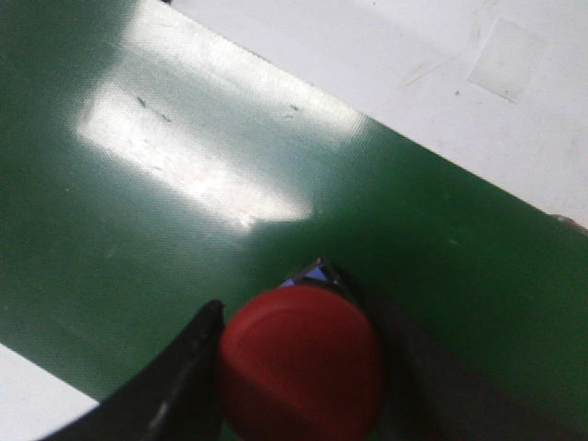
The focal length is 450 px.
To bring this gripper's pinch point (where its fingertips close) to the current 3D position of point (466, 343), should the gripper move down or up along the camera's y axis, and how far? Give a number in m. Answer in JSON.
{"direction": "down", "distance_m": 0.019}

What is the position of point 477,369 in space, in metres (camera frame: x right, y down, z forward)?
(0.068, 0.060, 0.172)

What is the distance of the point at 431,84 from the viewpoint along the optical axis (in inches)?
9.64

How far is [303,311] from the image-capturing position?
0.092 meters

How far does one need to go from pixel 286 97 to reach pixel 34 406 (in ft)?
0.705

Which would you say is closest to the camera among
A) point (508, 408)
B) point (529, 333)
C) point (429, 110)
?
point (508, 408)

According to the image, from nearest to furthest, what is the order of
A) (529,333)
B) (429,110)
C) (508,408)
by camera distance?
1. (508,408)
2. (529,333)
3. (429,110)

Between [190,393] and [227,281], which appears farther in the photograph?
[227,281]

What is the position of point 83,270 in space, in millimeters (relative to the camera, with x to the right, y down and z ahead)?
(-83, 23, 175)

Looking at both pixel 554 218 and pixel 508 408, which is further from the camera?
pixel 554 218

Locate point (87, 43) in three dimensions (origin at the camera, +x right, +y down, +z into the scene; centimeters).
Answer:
(-8.2, -6.6, 17.8)

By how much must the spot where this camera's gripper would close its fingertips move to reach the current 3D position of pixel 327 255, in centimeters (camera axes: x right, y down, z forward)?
(1.1, -1.4, 5.7)

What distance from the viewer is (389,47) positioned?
0.810ft

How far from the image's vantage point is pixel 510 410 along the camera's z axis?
0.067 m

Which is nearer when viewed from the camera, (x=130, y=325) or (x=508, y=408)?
(x=508, y=408)

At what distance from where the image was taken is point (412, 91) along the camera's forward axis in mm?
244

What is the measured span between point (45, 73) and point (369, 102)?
15.3cm

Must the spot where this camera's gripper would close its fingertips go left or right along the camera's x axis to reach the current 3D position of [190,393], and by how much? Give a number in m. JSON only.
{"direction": "left", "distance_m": 0.019}

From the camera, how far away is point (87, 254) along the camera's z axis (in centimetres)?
17.6

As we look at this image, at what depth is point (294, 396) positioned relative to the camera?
0.290ft

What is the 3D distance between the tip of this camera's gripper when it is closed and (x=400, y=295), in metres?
0.069

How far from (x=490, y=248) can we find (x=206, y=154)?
116mm

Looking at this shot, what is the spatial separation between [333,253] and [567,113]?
6.50 inches

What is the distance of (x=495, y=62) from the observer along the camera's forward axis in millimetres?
249

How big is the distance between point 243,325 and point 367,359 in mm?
26

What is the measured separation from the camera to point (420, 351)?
86 millimetres

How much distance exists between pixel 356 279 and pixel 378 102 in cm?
11.2
